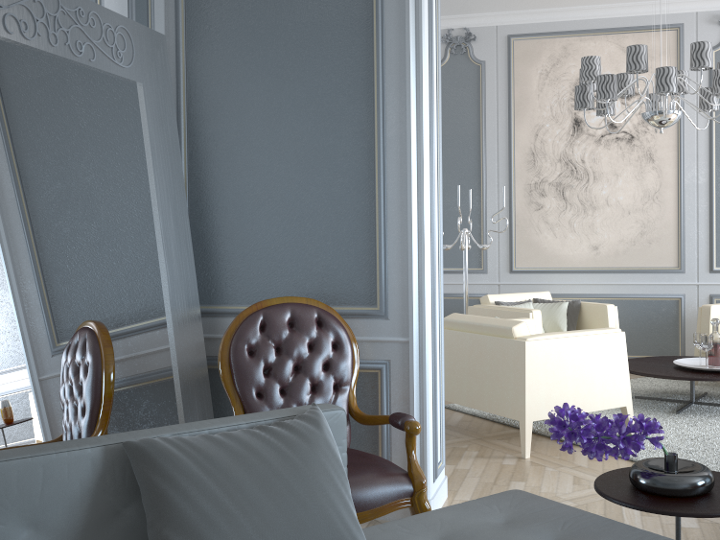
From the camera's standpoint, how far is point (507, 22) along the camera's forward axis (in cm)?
648

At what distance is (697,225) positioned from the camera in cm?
619

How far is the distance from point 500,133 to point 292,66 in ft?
12.0

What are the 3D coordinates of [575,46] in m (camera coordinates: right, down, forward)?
(1.64, -1.70, 6.37)

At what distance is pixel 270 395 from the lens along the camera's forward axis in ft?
9.30

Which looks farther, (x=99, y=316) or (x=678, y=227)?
(x=678, y=227)

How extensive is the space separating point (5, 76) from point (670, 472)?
2012 mm

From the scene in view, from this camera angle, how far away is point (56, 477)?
1.48 metres

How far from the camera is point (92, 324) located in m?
2.54

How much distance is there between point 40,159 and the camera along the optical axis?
2397mm

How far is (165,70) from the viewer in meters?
3.13

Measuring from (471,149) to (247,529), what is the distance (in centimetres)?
542

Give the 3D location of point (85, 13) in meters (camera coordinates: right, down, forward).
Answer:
(-0.85, -0.80, 2.67)

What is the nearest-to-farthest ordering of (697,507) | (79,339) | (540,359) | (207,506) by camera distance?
(207,506) < (697,507) < (79,339) < (540,359)

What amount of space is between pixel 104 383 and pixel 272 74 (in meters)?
1.30

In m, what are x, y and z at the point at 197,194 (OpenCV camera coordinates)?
(-0.62, -0.29, 3.27)

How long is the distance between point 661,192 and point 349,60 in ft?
12.8

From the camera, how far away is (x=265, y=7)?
317cm

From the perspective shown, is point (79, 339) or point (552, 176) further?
point (552, 176)

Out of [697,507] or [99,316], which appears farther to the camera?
[99,316]

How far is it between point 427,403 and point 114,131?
142 cm

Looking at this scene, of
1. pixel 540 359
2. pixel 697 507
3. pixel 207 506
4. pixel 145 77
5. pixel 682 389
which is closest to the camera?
pixel 207 506

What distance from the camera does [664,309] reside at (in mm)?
6269
